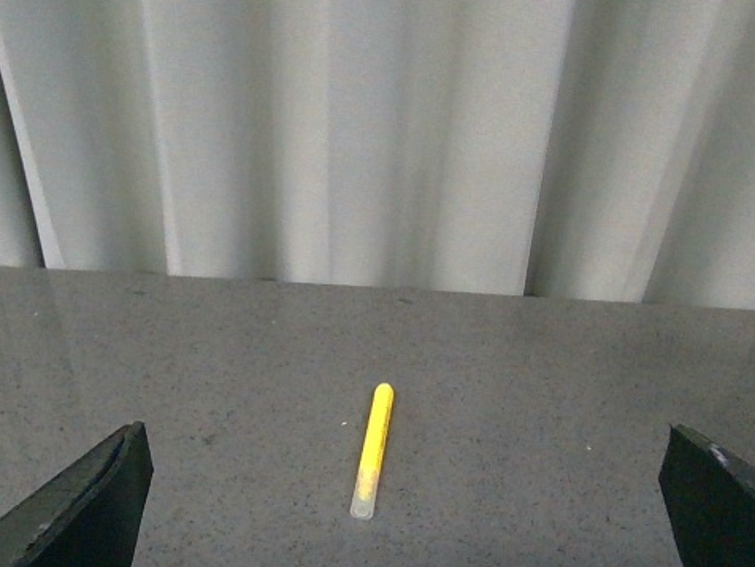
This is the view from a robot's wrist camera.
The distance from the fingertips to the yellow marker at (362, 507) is 34 cm.
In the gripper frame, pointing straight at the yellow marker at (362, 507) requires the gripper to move down.
